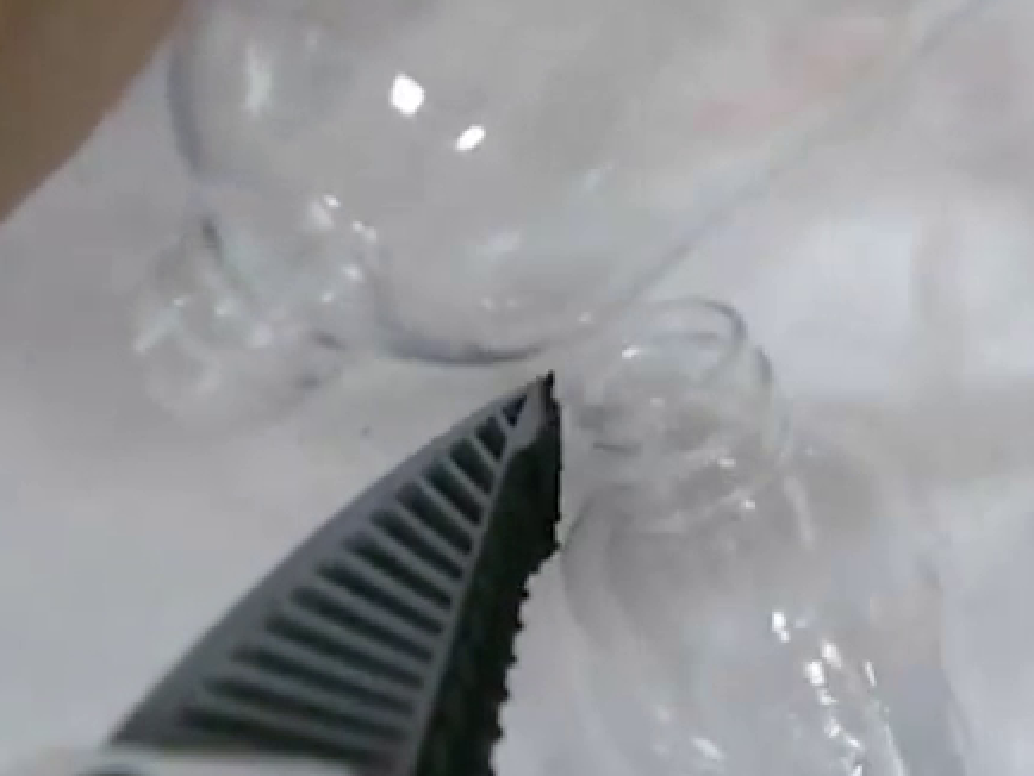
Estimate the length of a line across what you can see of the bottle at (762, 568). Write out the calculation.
Actual span ≈ 4.6 cm
Opposite edges: (571, 604), (912, 541)
Apparent span = √((912 - 571)² + (604 - 541)²) = 347 px
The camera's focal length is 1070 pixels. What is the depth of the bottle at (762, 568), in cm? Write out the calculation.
Distance from the camera = focal length · actual span / apparent span = 1070 · 4.6 / 347 = 14.2 cm
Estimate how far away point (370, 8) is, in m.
0.11
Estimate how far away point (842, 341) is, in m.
0.13
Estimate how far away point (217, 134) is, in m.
0.12
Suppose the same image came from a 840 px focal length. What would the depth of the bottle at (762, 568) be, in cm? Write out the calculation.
Distance from the camera = focal length · actual span / apparent span = 840 · 4.6 / 347 = 11.1 cm
